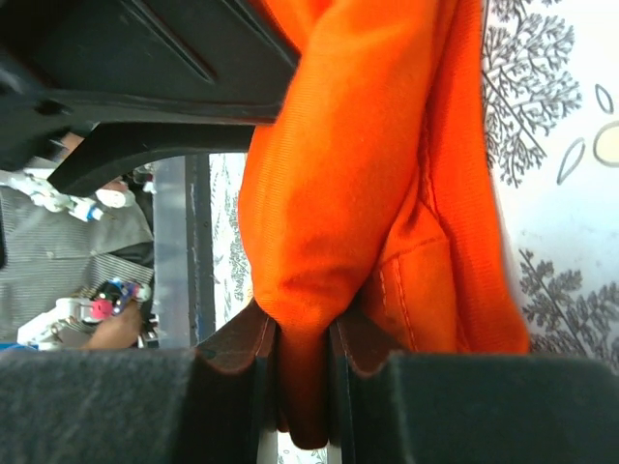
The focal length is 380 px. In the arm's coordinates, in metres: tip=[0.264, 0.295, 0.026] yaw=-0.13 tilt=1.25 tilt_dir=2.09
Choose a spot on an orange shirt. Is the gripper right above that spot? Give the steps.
Orange shirt: at (366, 192)
Going straight down, the gripper lands at: (341, 282)
Offset right in the picture ≈ 0.057 m
Offset up in the picture ≈ 0.031 m
Picture right, in the arm's axes = (cos(yaw), sin(yaw)) = (cos(-0.13), sin(-0.13)) = (0.992, -0.130)
Picture up, in the arm's axes = (-sin(yaw), cos(yaw)) = (0.130, 0.992)
Move = offset right × picture right + offset up × picture up = 0.057 × (0.992, -0.130) + 0.031 × (0.130, 0.992) = (0.061, 0.023) m
Target = tip + move = (0.264, 0.295) + (0.061, 0.023) = (0.325, 0.318) m
Distance to move = √(0.061² + 0.023²) = 0.065 m
Lined up (within 0.02 m)? 0.065 ≥ 0.02, so no
